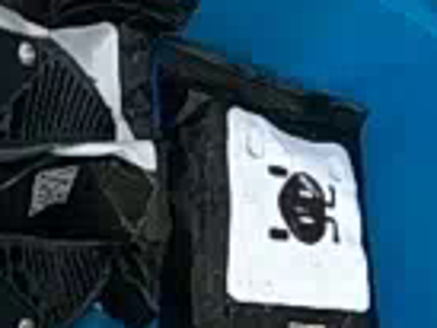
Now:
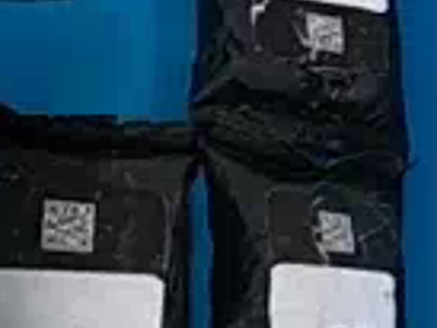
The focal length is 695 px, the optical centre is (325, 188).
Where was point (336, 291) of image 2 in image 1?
out of view
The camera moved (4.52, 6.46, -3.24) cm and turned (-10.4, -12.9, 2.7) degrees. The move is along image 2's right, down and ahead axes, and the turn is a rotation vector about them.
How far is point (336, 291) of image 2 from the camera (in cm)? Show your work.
Match in image 1: out of view, so can't triangulate
Depth ≈ 22.7 cm
